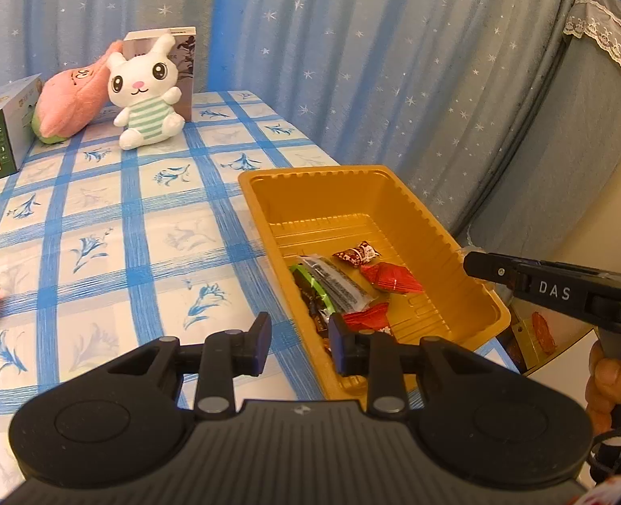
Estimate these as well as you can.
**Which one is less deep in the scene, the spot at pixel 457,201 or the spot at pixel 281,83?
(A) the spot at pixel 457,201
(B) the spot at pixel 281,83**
(B) the spot at pixel 281,83

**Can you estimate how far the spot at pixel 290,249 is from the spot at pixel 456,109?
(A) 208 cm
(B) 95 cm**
(B) 95 cm

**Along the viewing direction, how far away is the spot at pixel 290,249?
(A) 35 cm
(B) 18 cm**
(A) 35 cm

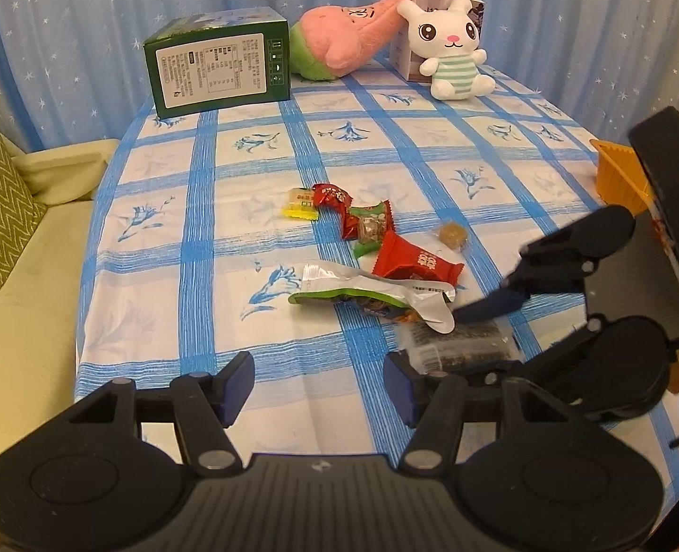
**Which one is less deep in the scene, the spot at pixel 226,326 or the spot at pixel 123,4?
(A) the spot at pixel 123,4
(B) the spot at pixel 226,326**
(B) the spot at pixel 226,326

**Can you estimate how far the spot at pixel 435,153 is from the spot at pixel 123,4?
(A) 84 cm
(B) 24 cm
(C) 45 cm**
(A) 84 cm

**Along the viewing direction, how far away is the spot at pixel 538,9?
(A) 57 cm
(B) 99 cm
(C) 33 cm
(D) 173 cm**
(A) 57 cm

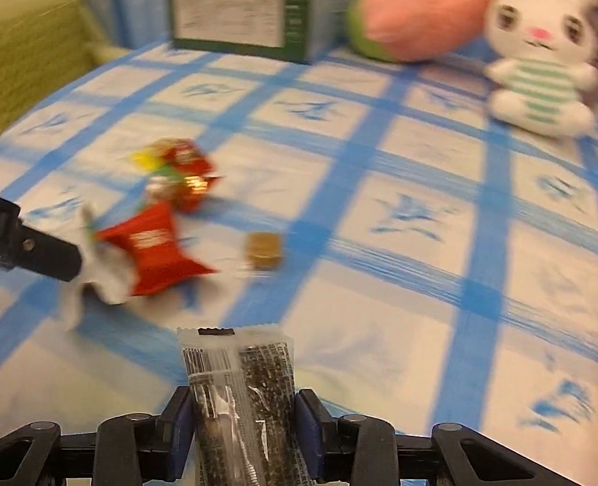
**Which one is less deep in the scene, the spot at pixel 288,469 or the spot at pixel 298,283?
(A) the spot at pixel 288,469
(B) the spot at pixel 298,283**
(A) the spot at pixel 288,469

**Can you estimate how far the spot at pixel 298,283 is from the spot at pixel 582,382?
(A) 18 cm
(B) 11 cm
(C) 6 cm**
(A) 18 cm

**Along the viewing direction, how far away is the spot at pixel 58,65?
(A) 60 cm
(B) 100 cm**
(B) 100 cm

